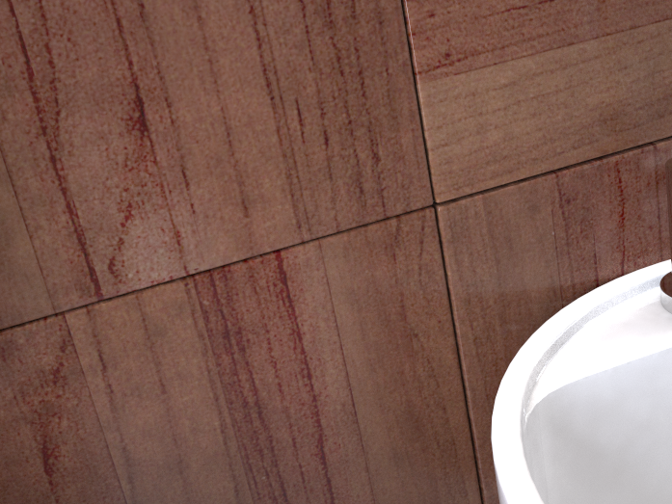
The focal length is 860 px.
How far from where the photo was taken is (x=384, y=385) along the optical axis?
0.57 m

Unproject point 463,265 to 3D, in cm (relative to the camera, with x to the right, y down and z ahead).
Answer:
(8, 1, 56)

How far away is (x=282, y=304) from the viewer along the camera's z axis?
0.53 meters

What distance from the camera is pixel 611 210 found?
575 millimetres

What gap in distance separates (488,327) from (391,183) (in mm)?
126

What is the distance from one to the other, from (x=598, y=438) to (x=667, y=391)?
5 cm

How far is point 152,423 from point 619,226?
13.1 inches

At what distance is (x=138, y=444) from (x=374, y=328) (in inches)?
6.5

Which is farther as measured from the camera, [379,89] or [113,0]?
[379,89]

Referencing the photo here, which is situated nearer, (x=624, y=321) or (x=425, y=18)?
(x=425, y=18)

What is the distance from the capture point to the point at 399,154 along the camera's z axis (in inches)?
20.4

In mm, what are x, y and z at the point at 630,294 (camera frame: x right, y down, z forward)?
(196, 28, 578)

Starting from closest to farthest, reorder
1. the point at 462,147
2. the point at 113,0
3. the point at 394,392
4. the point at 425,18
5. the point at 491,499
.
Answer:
the point at 113,0 < the point at 425,18 < the point at 462,147 < the point at 394,392 < the point at 491,499

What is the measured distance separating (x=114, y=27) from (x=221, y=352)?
20 centimetres

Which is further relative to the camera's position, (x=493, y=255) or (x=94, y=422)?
(x=493, y=255)

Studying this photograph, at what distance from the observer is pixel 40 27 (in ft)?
1.44

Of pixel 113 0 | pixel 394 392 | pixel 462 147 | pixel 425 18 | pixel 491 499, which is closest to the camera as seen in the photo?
pixel 113 0

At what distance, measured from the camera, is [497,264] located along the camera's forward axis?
22.2 inches

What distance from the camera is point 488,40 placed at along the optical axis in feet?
1.68

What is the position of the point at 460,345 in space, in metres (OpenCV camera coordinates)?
(0.08, 0.06, 0.58)

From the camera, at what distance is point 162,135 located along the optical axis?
475 millimetres

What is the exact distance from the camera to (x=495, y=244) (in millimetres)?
558

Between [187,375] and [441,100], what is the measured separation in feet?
0.75
